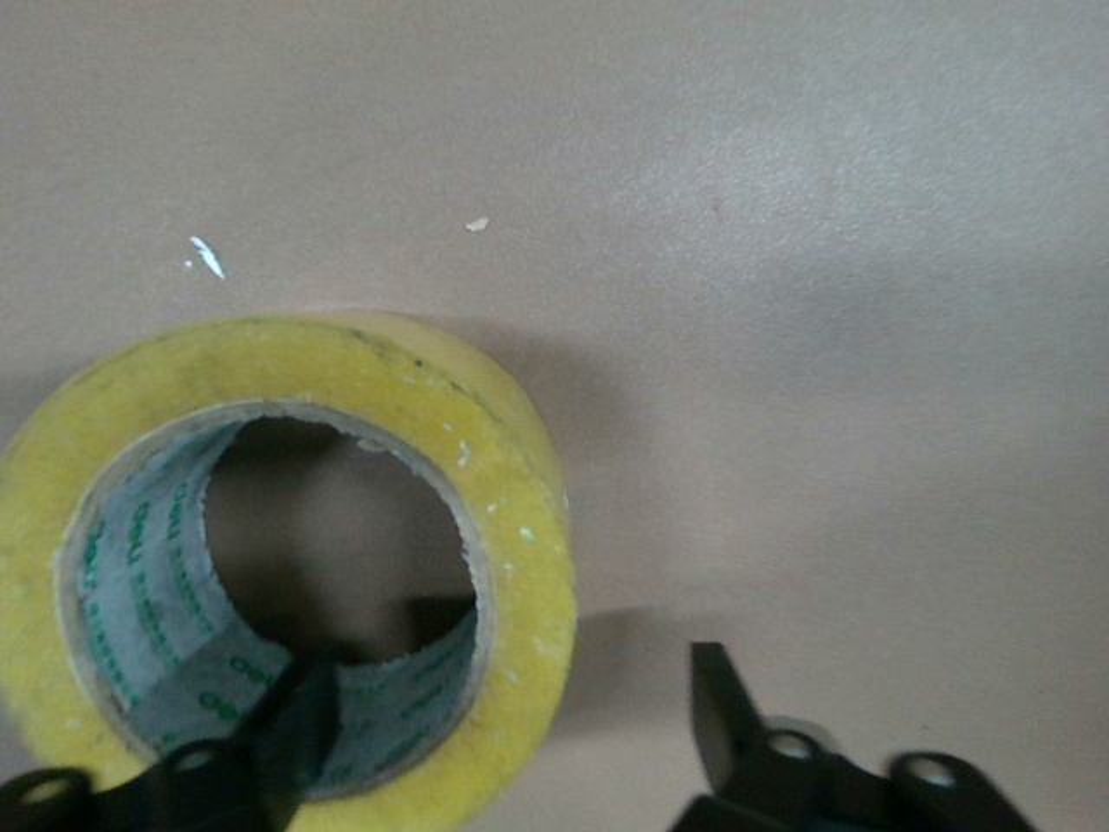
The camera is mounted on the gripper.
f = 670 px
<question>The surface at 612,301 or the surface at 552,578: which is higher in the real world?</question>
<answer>surface at 552,578</answer>
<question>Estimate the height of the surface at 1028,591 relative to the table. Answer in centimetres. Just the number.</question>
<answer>0.0</answer>
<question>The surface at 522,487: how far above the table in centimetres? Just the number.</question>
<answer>3.9</answer>
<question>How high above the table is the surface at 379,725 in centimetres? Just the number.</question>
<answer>2.0</answer>
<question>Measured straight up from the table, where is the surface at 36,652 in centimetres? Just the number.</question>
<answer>3.9</answer>
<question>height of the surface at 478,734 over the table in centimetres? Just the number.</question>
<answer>3.7</answer>
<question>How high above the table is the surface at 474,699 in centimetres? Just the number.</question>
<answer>3.7</answer>
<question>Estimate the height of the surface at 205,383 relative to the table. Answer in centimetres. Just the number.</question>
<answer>3.8</answer>
